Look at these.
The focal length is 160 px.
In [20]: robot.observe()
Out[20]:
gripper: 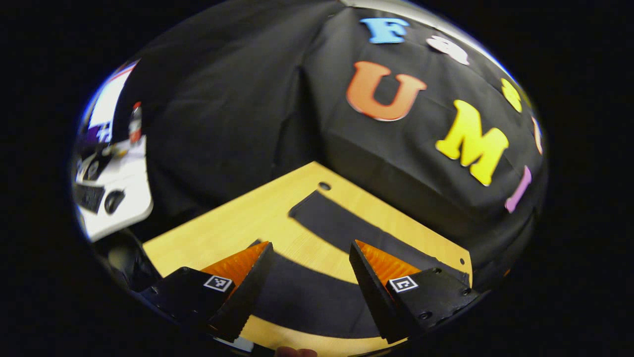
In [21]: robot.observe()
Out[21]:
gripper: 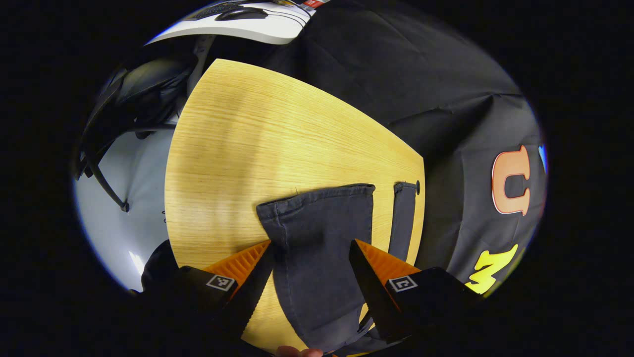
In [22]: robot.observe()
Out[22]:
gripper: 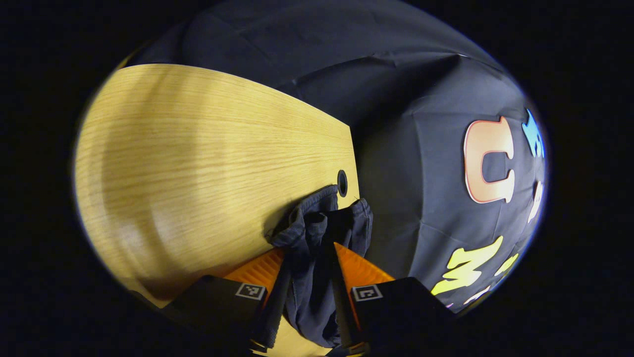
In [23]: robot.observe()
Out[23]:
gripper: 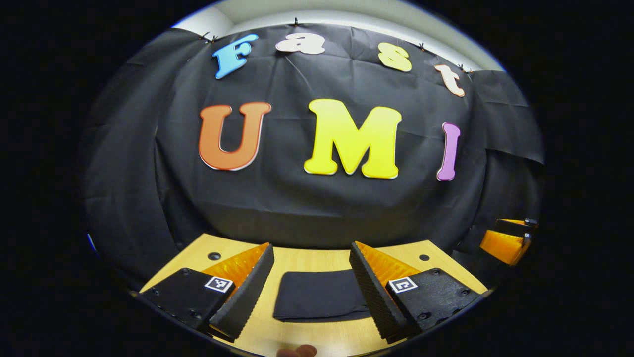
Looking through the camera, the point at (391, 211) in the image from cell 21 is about 30.5 cm away.
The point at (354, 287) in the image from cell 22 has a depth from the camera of 6.7 cm.
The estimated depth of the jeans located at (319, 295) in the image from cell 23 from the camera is 32.8 cm.
